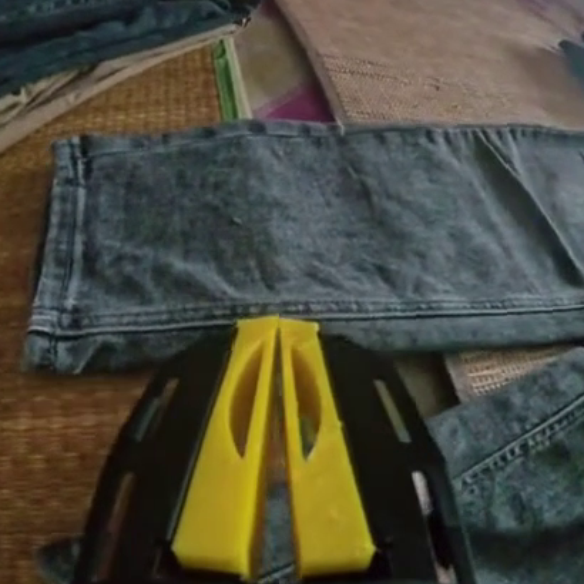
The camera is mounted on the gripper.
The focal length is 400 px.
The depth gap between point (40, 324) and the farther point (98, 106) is 11.9 cm.
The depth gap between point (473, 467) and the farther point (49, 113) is 7.9 cm.
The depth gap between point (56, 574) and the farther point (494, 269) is 15.4 cm.
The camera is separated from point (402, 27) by 51.6 cm.
